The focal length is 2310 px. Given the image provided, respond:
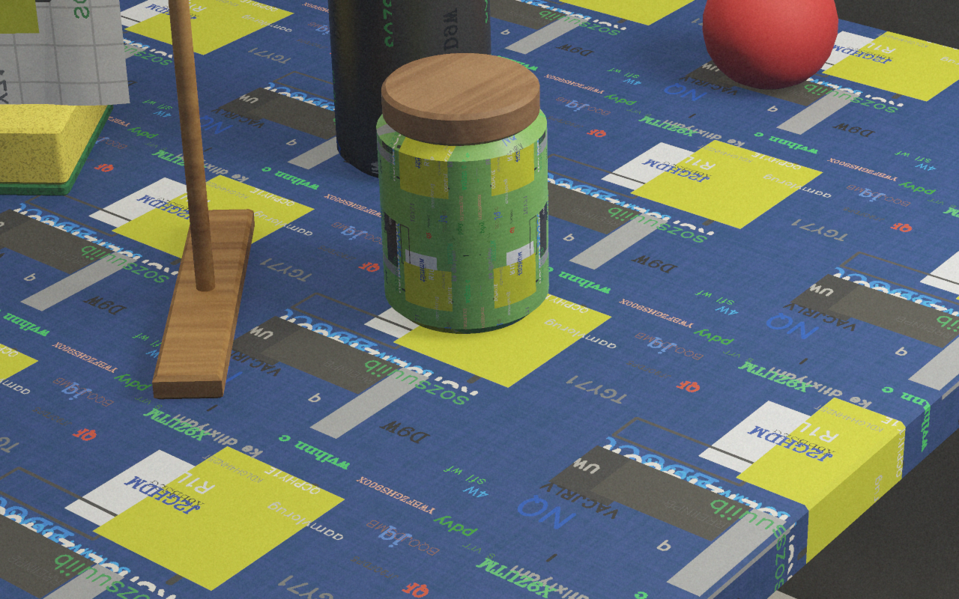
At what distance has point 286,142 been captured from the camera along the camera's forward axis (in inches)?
48.22

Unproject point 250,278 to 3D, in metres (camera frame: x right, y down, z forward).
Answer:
(-0.108, -0.010, 1.096)

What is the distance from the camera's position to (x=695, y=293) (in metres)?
1.07

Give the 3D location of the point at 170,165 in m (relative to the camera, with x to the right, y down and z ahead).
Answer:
(-0.161, -0.070, 1.204)

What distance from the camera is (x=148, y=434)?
978 millimetres

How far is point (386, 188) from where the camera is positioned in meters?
1.02

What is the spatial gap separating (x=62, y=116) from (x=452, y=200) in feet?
0.87

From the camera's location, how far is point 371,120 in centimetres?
116.3

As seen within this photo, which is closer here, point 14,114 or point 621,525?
point 621,525

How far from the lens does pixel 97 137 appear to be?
1.23 metres

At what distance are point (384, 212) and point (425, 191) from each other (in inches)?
1.38

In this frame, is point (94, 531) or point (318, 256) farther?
point (318, 256)

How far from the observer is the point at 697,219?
113.6cm

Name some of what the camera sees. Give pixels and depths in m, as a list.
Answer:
- jar (464, 192): 1.003 m

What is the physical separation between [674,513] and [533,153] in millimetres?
184

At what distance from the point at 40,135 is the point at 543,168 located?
11.14 inches

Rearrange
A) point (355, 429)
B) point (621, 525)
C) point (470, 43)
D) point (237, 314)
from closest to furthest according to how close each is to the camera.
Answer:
point (621, 525)
point (355, 429)
point (237, 314)
point (470, 43)

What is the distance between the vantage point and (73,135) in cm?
118.2
